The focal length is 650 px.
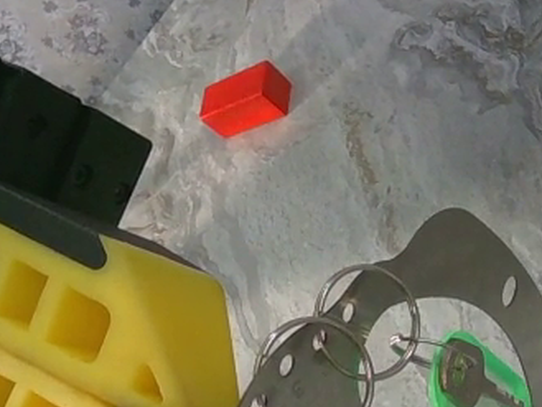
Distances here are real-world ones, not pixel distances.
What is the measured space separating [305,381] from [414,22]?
0.344 m

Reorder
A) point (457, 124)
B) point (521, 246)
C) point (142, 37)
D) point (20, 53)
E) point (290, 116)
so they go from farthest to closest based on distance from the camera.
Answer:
point (142, 37)
point (20, 53)
point (290, 116)
point (457, 124)
point (521, 246)

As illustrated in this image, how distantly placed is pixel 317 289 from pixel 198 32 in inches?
12.48

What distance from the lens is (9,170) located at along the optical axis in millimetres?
151

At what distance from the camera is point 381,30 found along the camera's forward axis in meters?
0.440

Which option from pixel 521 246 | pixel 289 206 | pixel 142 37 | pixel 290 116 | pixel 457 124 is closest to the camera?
pixel 521 246

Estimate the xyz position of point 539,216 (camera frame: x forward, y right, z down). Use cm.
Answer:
(30.9, 12.6, 0.7)

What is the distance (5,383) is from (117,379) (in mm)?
25

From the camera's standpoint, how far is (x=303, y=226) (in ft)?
1.313

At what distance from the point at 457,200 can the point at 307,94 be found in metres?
0.155

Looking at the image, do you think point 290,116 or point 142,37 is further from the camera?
point 142,37

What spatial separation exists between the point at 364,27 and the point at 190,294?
372 millimetres

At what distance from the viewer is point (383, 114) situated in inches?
15.86

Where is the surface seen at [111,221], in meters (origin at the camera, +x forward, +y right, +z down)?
(0.174, -0.043, 0.005)

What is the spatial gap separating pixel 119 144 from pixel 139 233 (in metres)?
0.348

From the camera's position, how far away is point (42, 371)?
0.108 m

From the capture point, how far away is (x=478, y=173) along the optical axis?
341mm

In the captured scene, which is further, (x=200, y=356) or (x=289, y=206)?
(x=289, y=206)

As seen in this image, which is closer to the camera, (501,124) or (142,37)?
(501,124)

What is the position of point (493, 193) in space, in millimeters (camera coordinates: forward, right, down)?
(329, 111, -4)

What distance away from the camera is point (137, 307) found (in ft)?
0.344

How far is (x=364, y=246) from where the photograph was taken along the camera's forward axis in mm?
364

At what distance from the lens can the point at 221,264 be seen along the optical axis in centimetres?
43.1
